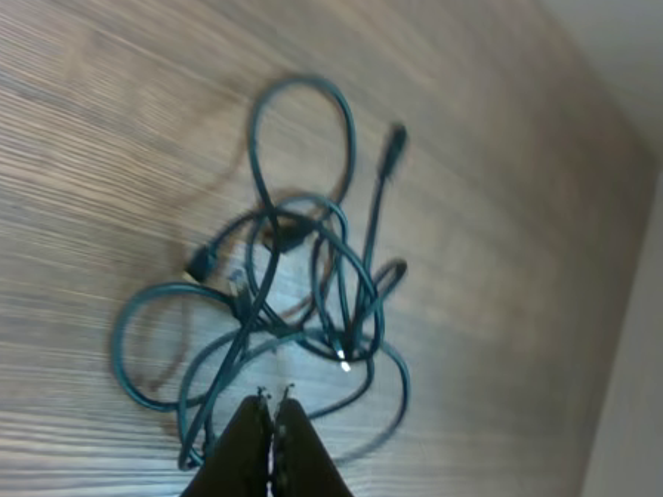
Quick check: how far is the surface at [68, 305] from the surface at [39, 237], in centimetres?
4.3 centimetres
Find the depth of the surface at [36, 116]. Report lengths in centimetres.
24.4 centimetres
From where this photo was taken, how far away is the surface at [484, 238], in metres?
0.560 metres
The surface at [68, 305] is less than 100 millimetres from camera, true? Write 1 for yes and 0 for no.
0
